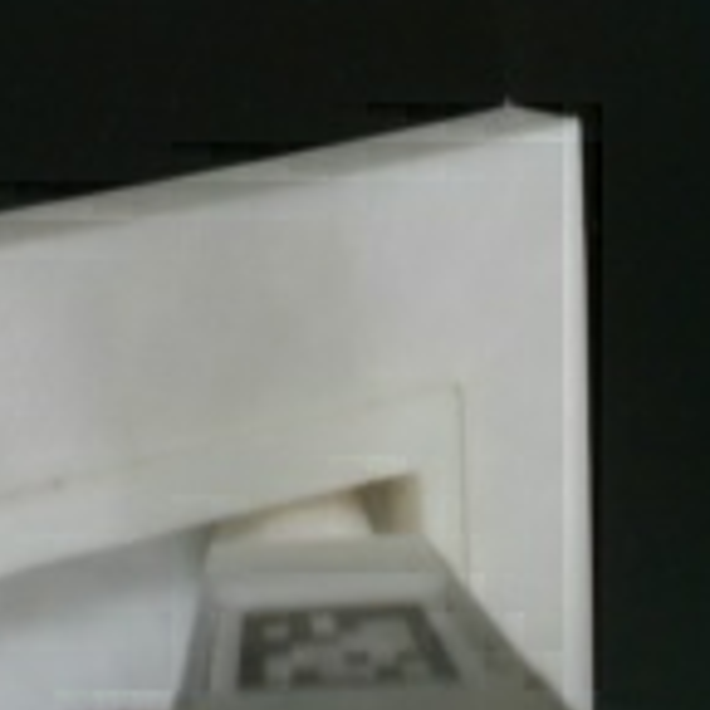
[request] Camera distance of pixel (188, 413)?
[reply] 11.3 centimeters
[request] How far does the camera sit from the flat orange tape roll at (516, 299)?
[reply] I can't see the flat orange tape roll here.
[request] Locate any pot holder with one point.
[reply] No pot holder in view, so I can't say.
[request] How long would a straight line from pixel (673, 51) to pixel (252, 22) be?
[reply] 8.0 centimeters
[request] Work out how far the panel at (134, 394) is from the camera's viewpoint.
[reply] 11.1 centimeters
